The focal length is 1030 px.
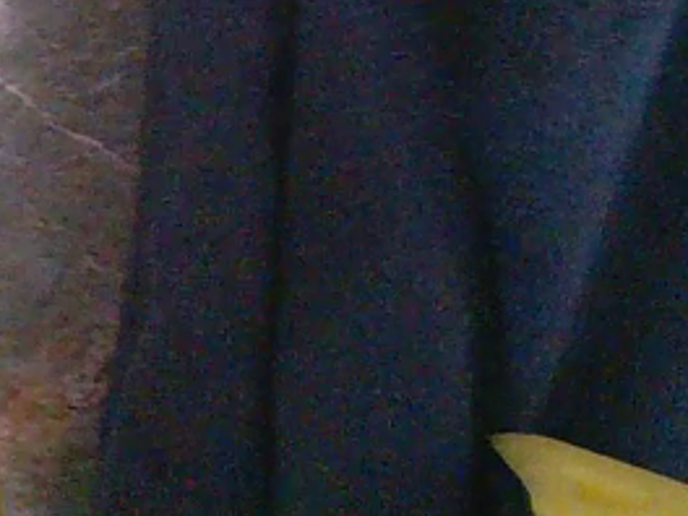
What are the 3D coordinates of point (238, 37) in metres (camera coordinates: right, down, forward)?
(-0.011, -0.022, 0.103)

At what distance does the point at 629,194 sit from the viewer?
0.391ft

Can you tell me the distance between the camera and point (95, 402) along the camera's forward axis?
0.12 m

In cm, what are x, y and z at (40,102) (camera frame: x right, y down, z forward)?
(-3.3, -1.7, 10.9)

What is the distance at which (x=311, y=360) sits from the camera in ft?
0.34

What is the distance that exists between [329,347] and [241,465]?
1.6 centimetres

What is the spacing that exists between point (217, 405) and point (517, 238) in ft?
0.11

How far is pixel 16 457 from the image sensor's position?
12.2 centimetres

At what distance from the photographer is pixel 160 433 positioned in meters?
0.11

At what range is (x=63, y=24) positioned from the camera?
0.354 ft

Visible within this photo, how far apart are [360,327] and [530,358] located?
1.7 centimetres

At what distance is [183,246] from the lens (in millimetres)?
105

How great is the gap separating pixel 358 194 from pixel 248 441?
0.03 metres

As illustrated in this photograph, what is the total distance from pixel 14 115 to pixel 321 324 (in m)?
0.04

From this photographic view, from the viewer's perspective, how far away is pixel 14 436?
12.1cm

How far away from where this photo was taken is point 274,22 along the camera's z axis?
10.3cm

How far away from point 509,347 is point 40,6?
0.06m

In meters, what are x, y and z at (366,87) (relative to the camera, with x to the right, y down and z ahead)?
(0.002, -0.017, 0.100)
